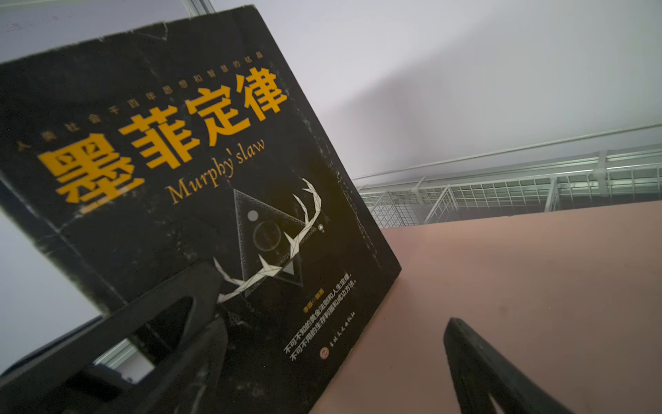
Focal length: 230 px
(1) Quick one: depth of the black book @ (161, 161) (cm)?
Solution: 12.1
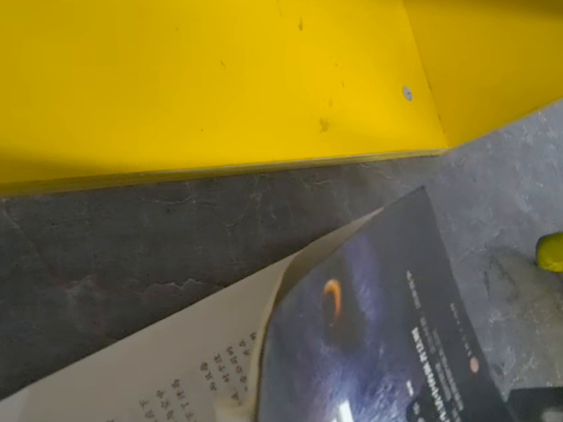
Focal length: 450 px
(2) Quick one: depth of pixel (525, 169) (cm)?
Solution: 42.4
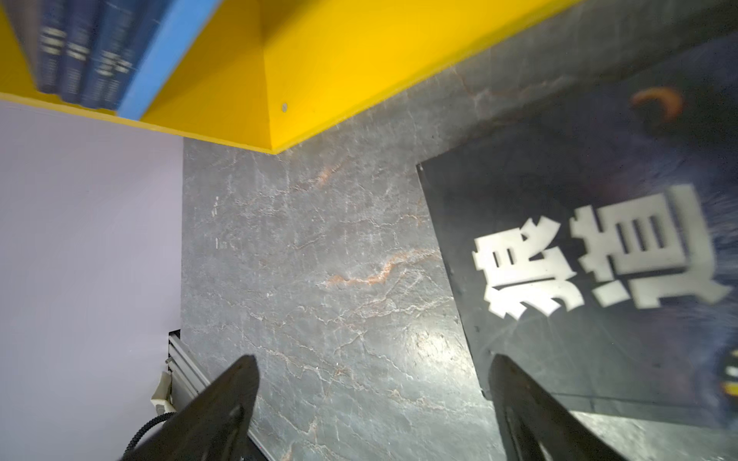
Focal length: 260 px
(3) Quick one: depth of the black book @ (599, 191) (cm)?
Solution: 12.7
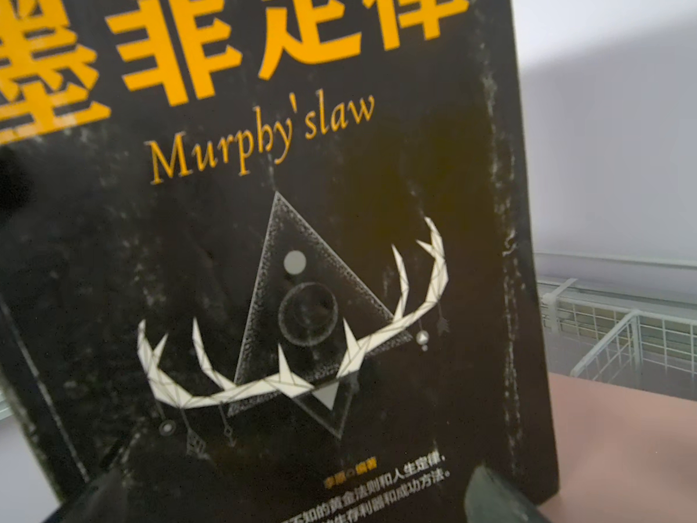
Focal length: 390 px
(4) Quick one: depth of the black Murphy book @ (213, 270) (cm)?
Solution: 9.7
